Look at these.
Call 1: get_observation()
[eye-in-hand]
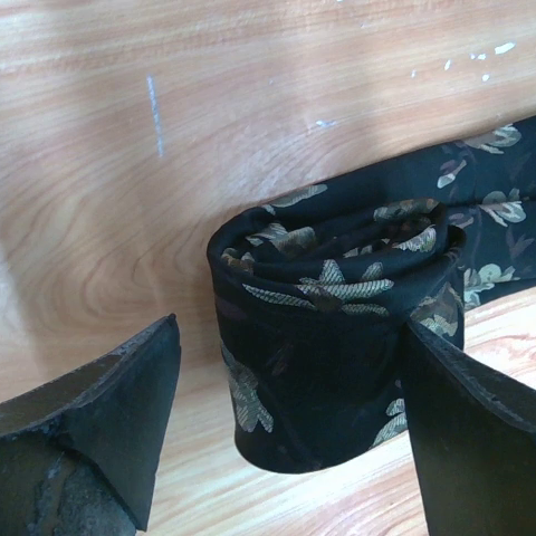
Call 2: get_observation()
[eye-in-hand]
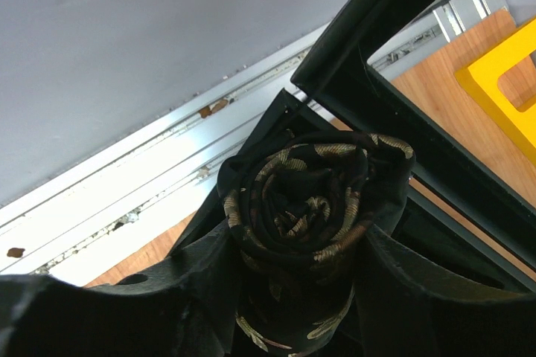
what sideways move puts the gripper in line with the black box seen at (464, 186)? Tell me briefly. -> Best guess: 81 millimetres to the right.
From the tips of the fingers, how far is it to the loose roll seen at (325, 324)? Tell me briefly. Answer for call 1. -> Around 28 millimetres to the loose roll seen at (325, 324).
